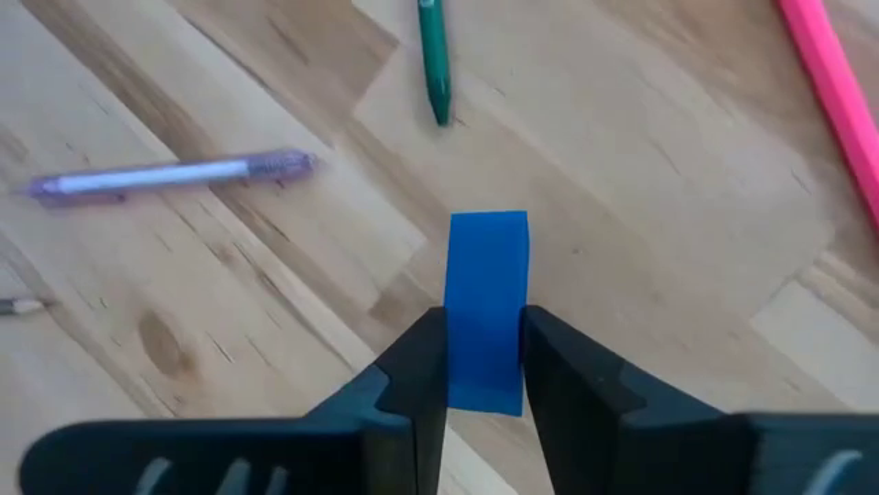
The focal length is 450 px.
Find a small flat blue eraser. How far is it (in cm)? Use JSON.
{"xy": [489, 275], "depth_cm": 10.7}
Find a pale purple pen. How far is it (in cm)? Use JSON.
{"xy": [173, 175], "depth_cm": 17.3}
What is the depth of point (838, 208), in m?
0.12
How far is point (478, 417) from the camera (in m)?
0.15
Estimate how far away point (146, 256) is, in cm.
18.2
